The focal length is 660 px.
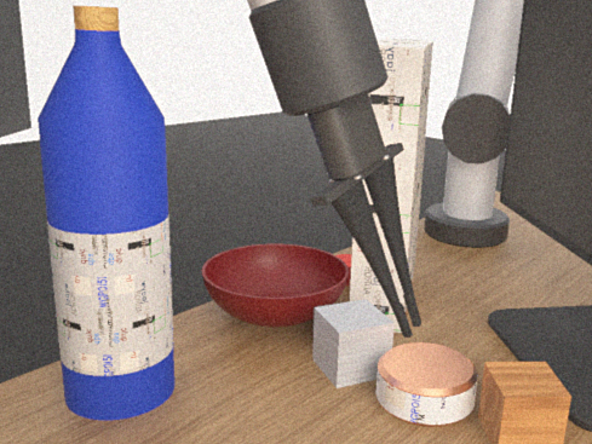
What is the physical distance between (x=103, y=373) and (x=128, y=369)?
0.018 metres

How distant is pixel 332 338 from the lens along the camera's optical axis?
0.576 m

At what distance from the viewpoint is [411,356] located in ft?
1.843

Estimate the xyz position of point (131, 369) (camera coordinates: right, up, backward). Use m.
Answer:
(-0.127, -0.115, -0.526)

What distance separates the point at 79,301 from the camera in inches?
19.90

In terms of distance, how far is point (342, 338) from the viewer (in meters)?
0.563

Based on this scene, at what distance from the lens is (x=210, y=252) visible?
112.26 inches

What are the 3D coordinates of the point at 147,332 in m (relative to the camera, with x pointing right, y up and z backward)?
(-0.115, -0.086, -0.525)

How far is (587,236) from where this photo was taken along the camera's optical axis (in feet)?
2.086

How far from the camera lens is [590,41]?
2.058 ft

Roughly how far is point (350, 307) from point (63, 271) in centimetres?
24.9

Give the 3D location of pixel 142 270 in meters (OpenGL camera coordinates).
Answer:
(-0.115, -0.037, -0.508)

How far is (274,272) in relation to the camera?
30.48 inches

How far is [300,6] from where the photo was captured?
356mm

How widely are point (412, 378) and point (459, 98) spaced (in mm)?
493
